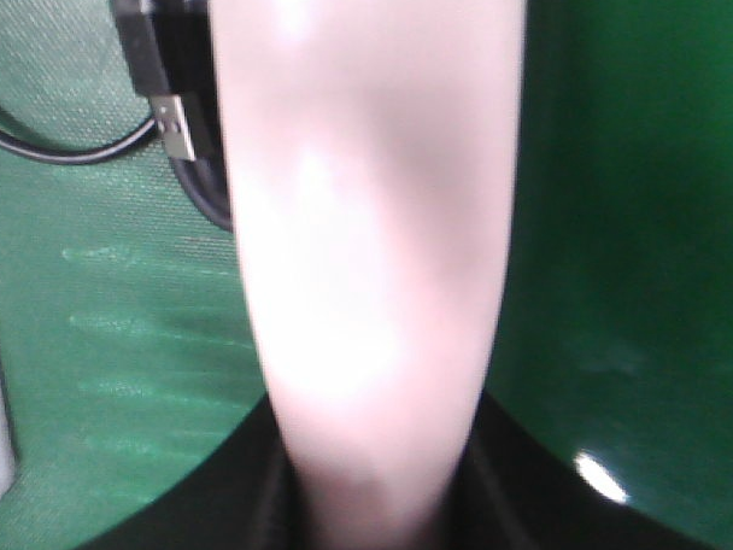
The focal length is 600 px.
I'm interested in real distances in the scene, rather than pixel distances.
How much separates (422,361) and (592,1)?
0.315 feet

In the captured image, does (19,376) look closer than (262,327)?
No

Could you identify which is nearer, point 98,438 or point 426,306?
point 426,306

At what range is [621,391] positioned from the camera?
17.0 centimetres

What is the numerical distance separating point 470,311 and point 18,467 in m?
0.166

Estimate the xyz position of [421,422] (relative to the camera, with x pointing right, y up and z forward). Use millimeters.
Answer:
(8, -22, 88)

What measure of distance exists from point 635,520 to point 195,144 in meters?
0.096

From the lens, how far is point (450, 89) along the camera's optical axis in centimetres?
7.5

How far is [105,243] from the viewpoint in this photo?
0.510 feet

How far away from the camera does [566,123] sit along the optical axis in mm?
142

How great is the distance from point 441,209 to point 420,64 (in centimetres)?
1.9

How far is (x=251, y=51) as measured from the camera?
0.248 ft

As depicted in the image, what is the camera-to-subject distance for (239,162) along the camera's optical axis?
8.2 cm

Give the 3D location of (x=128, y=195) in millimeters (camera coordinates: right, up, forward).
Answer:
(-60, 20, 149)

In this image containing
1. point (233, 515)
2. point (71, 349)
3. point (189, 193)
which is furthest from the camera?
point (71, 349)

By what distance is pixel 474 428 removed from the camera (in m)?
0.089

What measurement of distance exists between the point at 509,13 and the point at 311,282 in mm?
44

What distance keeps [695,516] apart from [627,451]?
34 millimetres

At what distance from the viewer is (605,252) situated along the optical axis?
0.154m

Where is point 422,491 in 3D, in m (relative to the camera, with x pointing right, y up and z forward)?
(0.009, -0.033, 0.093)

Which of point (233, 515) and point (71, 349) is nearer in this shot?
point (233, 515)

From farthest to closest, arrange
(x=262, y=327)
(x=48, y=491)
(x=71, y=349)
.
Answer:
(x=48, y=491) > (x=71, y=349) > (x=262, y=327)

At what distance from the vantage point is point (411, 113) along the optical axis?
7.4 centimetres
